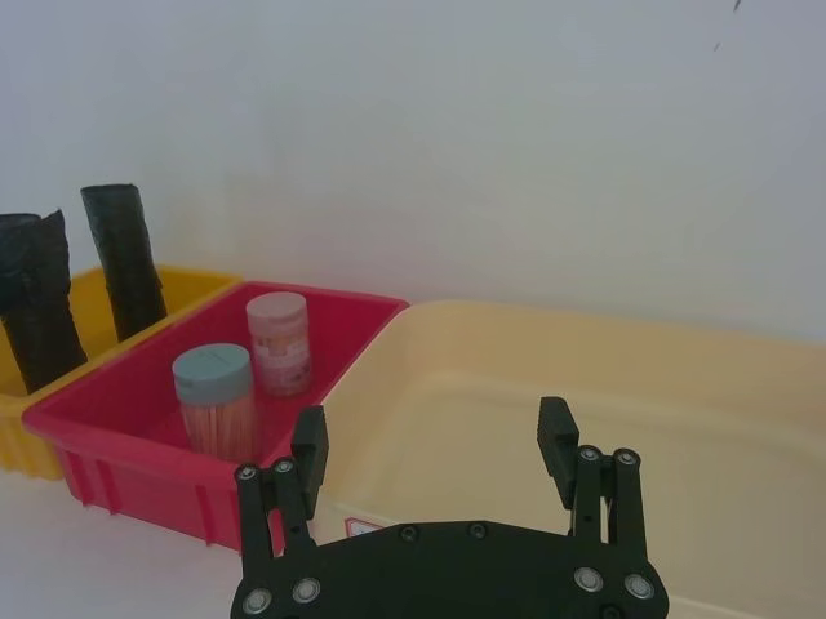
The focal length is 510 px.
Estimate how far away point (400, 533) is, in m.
0.114
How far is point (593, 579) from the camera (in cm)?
10.1
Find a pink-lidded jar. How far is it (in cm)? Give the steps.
Pixel: (276, 315)
Endpoints: (275, 293), (285, 395)
Size in pixels = sqrt((285 - 275)^2 + (395 - 293)^2) = 102 px
Physical size: about 8.6 cm
Distance from the camera = focal length * physical size / size in pixels = 510 * 8.6 / 102 = 43.0 cm
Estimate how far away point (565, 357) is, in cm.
42.4
